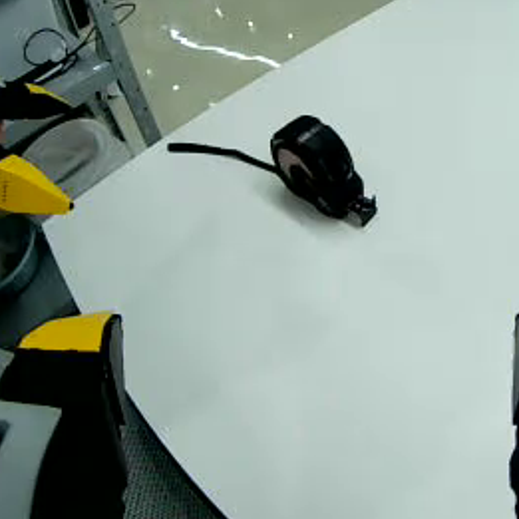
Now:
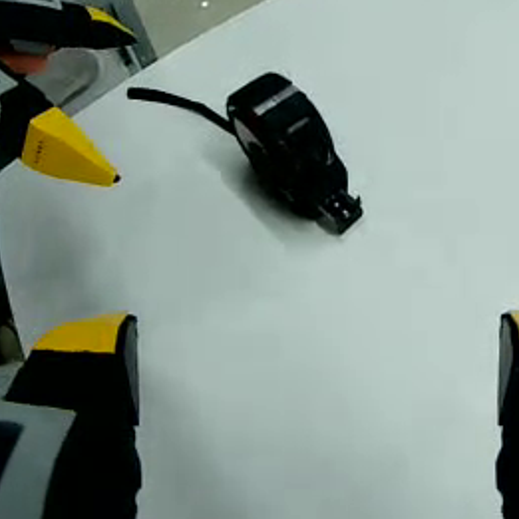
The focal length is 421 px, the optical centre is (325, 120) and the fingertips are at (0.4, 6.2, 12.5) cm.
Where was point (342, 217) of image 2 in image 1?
[362, 213]
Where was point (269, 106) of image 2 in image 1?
[307, 136]
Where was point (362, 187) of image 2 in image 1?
[374, 196]
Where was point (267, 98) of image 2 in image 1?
[305, 131]
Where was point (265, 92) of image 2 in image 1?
[302, 127]
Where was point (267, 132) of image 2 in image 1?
[310, 154]
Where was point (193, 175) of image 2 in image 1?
[244, 207]
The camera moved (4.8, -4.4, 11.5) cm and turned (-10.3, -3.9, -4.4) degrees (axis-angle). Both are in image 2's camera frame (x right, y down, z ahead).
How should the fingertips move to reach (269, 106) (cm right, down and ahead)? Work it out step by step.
In image 1: (307, 136)
Lens distortion: small
With the camera's turn undone = (307, 136) rotated by (10.3, 3.9, 4.4) degrees = (337, 60)
Shift in x = 337 − 269 = 68 px
Pixels from centre = 337 − 325 = 12 px
Depth = (focal length × move right − pixels from centre × move ahead) ÷ shift = (421 × 4.8 − 12 × 11.5) ÷ 68 = (2020.8 − 138) ÷ 68 = 1882.8 ÷ 68 = 27.7 cm
Right of the camera = (x − centre x) × depth ÷ focal length = (269 − 325) × 27.7 ÷ 421 = -3.7 cm
Down from the camera = (y − centre y) × depth ÷ focal length = (106 − 120) × 27.7 ÷ 421 = -0.9 cm
Offset = (right, down, depth) − fingertips = (-3.7, -0.9, 27.7) − (0.4, 6.2, 12.5) = (-4.1, -7.1, 15.2) cm
Would closing now pinch that exact spot? no
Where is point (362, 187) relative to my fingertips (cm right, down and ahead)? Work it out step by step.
In image 1: (374, 196)
Lens distortion: small
With the camera's turn undone = (374, 196) rotated by (10.3, 3.9, 4.4) degrees = (399, 125)
Shift in y = 125 − 187 = -62 px
Pixels from centre = 125 − 120 = 5 px
Depth = (focal length × move down − pixels from centre × move ahead) ÷ shift = (421 × (-4.4) − 5 × 11.5) ÷ (-62) = (-1852.4 − 57.5) ÷ (-62) = -1909.9 ÷ (-62) = 30.8 cm
Right of the camera = (x − centre x) × depth ÷ focal length = (362 − 325) × 30.8 ÷ 421 = 2.7 cm
Down from the camera = (y − centre y) × depth ÷ focal length = (187 − 120) × 30.8 ÷ 421 = 4.9 cm
Offset = (right, down, depth) − fingertips = (2.7, 4.9, 30.8) − (0.4, 6.2, 12.5) = (2.3, -1.3, 18.3) cm
Would closing now pinch that exact spot? no
